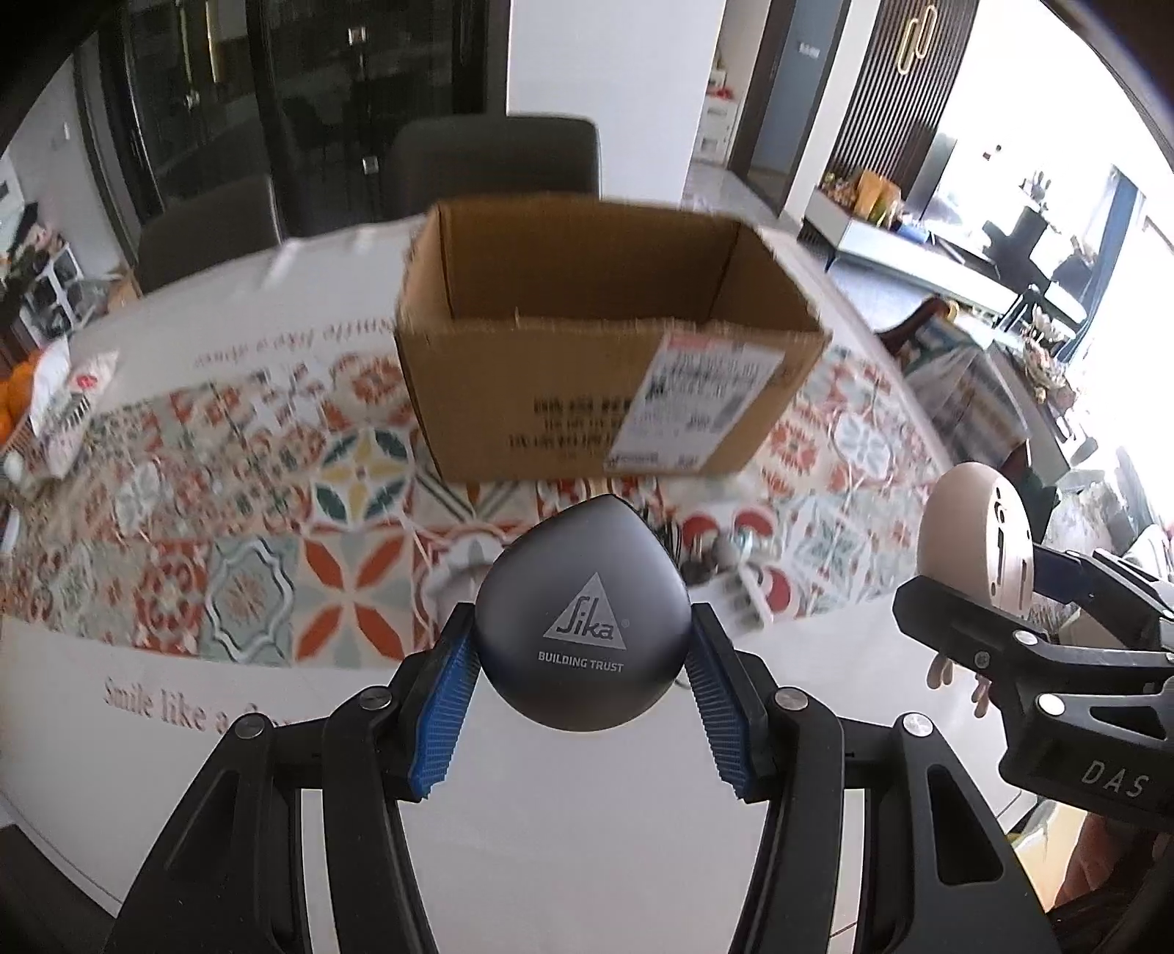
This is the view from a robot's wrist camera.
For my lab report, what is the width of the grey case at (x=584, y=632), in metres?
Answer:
0.051 m.
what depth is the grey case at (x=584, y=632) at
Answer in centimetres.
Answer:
9.7 cm.
